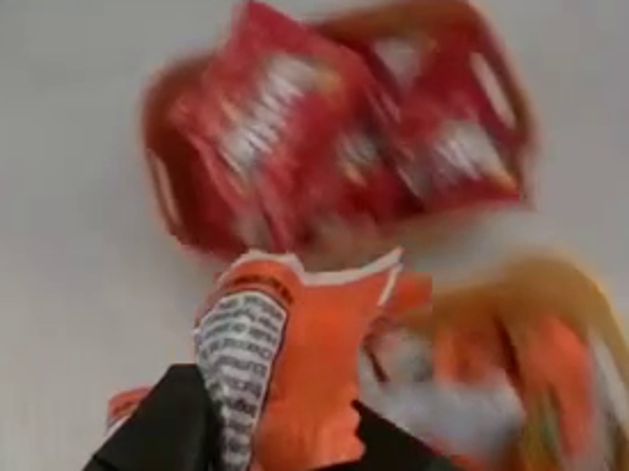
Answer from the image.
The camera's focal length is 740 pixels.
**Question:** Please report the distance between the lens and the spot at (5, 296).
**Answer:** 0.358 m

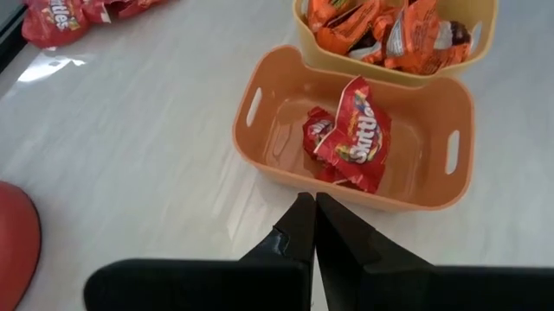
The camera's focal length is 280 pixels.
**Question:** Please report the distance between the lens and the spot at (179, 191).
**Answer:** 0.241 m

